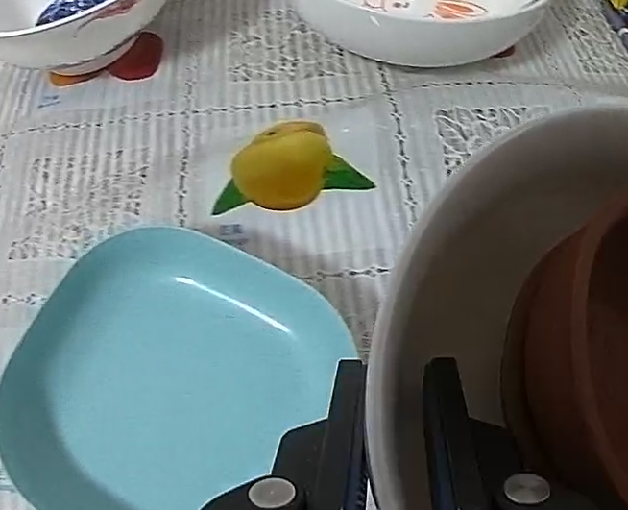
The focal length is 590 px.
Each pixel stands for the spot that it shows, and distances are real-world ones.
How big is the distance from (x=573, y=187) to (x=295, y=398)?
17.5 centimetres

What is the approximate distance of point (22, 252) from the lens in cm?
30.5

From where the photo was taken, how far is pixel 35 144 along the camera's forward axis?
34.0 centimetres

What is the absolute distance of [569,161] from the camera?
4.27 inches

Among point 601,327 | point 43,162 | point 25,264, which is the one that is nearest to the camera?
point 601,327

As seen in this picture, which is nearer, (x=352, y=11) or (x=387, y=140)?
(x=352, y=11)

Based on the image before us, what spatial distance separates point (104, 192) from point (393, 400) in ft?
0.909

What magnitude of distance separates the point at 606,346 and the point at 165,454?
196mm

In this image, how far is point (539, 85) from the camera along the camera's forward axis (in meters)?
0.362

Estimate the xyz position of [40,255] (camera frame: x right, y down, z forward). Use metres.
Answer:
(-0.152, 0.001, 0.304)

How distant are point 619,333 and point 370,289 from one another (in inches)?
7.23

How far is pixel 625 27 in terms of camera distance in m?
0.394

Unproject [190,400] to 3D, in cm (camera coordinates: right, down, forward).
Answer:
(-5.6, 6.5, 25.7)

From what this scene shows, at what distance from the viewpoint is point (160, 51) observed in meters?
0.379

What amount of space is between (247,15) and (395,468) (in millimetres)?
380

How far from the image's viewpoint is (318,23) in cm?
33.4

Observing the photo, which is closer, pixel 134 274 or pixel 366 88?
pixel 134 274

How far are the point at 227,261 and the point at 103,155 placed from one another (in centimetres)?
13.0

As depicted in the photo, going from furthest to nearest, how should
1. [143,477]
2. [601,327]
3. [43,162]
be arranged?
1. [43,162]
2. [143,477]
3. [601,327]

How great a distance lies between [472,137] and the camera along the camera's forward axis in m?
0.334

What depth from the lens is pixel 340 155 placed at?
32.8 centimetres

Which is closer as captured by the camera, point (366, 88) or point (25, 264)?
point (25, 264)

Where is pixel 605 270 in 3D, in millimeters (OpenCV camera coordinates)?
(59, 4, 111)
